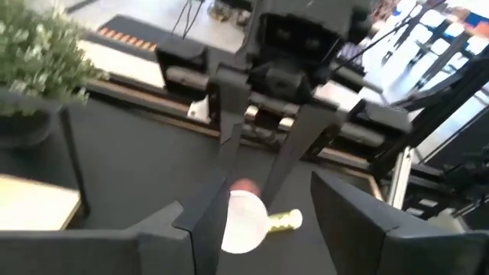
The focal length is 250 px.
To line the hand up with the white cap at 247,224, how far left or right, and how far up or down?
1.0 centimeters left and 1.0 centimeters down

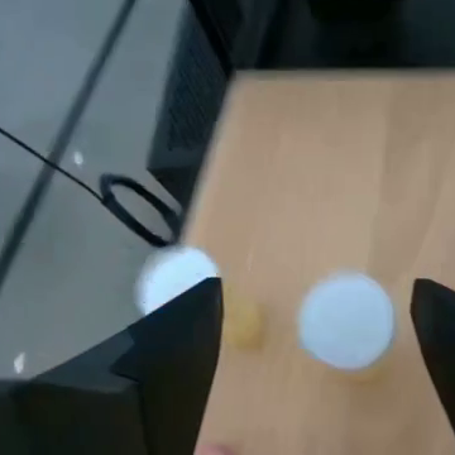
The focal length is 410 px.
To line the hand up with the white cap at 345,311, how far left or right, and how far up or down?
0.8 centimeters right and 0.3 centimeters down

